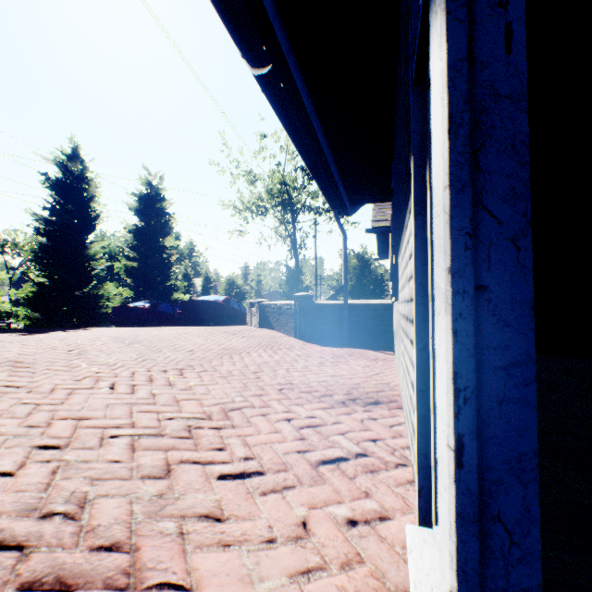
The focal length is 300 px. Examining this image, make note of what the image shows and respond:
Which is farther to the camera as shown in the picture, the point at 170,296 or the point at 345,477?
the point at 170,296

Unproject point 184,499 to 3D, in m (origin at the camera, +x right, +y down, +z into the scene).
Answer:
(-0.56, 1.03, 1.49)

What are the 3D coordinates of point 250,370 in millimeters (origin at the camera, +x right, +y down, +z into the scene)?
(-657, 1069, 4250)

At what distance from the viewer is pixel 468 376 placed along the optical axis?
526 millimetres

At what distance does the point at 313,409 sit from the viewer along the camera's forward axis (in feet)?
9.13

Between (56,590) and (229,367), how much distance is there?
337cm

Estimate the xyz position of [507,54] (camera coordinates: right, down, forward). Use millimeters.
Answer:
(394, -450, 551)

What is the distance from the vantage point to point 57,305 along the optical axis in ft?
48.0

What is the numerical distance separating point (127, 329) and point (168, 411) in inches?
292

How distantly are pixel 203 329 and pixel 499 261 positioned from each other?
29.2 feet

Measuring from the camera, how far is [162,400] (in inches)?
116

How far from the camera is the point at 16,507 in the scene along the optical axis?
55.9 inches

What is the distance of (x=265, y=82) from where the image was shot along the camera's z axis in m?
3.09

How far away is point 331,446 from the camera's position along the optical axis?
2.08m

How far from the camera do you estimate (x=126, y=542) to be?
48.3 inches

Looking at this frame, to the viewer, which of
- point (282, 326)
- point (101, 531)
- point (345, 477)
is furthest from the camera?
point (282, 326)

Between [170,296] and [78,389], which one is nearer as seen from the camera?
[78,389]

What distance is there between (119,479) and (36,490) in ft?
1.27

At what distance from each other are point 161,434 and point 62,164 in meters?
19.4

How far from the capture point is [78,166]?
54.4ft

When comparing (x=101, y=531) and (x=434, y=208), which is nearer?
(x=434, y=208)

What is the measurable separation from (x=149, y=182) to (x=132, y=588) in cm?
2403

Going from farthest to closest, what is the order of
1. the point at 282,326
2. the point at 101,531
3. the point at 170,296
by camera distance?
the point at 170,296, the point at 282,326, the point at 101,531
